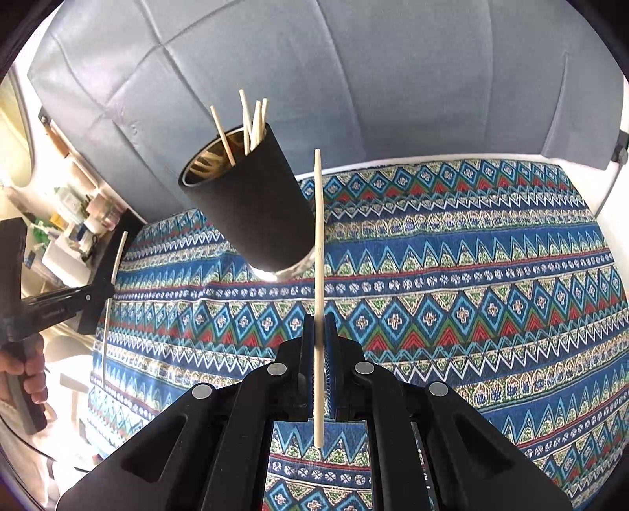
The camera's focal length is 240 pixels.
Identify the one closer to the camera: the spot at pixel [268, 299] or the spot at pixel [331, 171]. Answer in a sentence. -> In this photo, of the spot at pixel [268, 299] and the spot at pixel [331, 171], the one closer to the camera is the spot at pixel [268, 299].
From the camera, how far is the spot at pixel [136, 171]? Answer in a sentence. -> The spot at pixel [136, 171] has a depth from the camera of 15.5 in.
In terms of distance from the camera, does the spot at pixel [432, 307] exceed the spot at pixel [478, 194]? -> no
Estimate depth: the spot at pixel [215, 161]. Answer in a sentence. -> The scene depth at the spot at pixel [215, 161] is 9.8 in.
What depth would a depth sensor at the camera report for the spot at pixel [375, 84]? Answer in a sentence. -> The camera sees the spot at pixel [375, 84] at a depth of 9.6 in.
